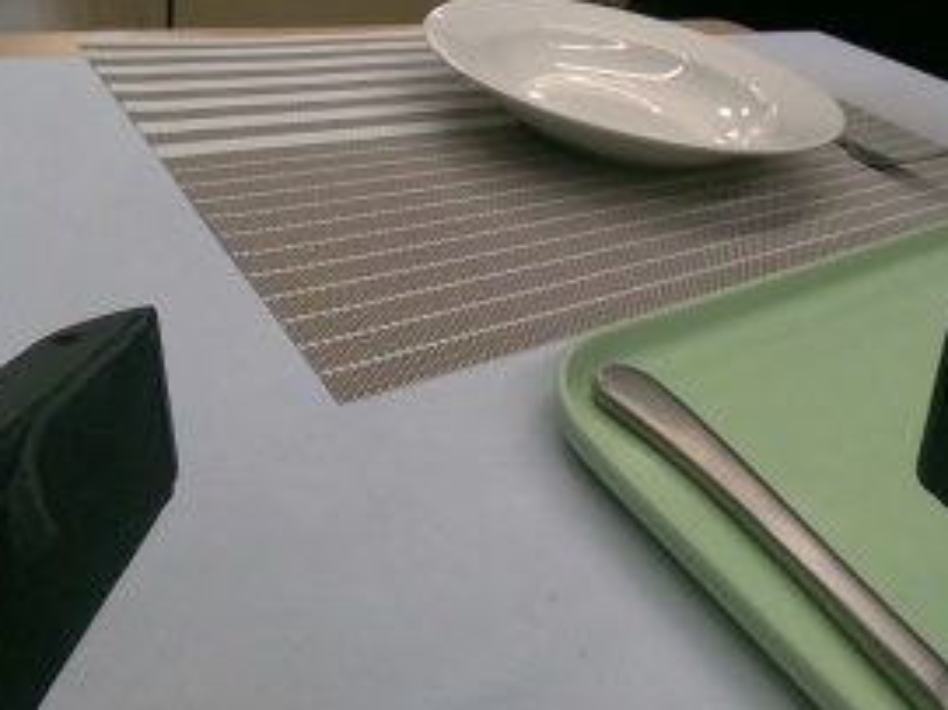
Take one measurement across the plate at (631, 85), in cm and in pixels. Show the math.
True span ~ 19.3 cm
Edges: (428, 38), (832, 139)
Apparent span = sqrt((832 - 428)**2 + (139 - 38)**2) = 416 px
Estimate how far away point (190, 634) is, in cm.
14.5
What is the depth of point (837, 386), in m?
0.241
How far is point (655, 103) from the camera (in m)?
0.430
